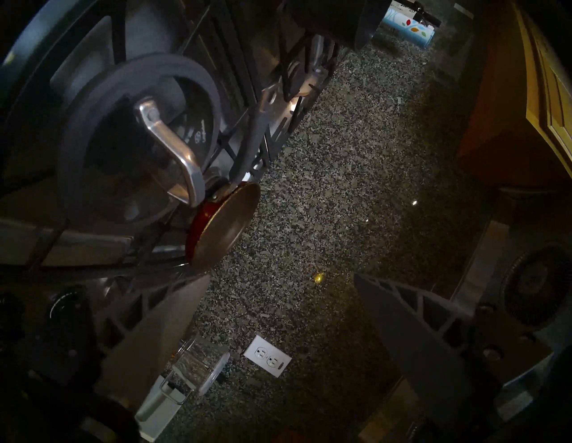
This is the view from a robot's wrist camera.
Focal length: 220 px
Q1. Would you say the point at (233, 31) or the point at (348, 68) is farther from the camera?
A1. point at (348, 68)

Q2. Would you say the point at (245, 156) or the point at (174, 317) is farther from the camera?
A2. point at (245, 156)

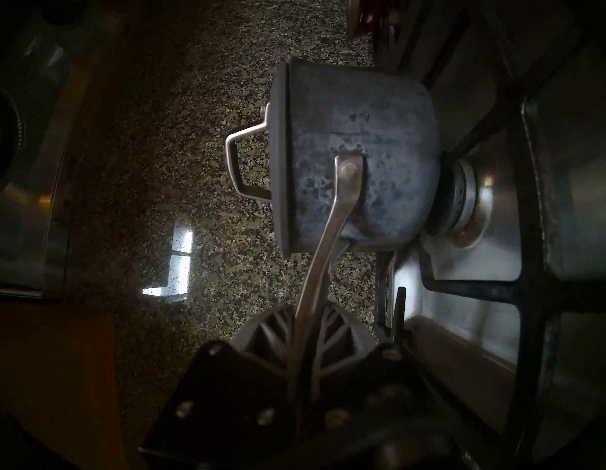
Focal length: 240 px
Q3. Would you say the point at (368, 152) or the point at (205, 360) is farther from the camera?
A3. point at (368, 152)

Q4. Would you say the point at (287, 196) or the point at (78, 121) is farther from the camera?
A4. point at (78, 121)

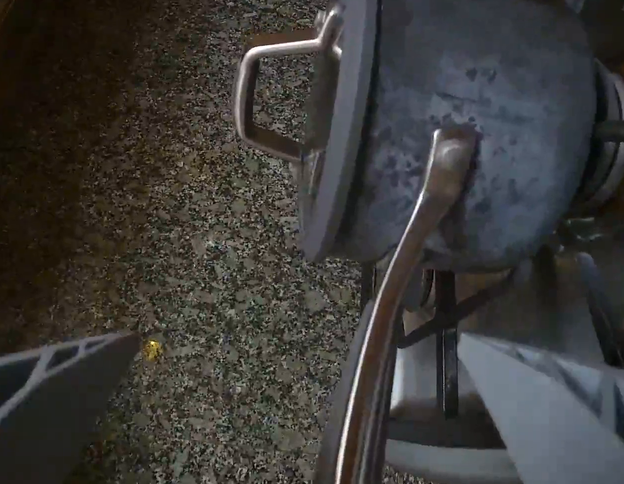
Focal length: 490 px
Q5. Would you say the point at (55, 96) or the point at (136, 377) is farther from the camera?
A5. point at (55, 96)

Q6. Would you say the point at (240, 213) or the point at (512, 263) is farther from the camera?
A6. point at (240, 213)

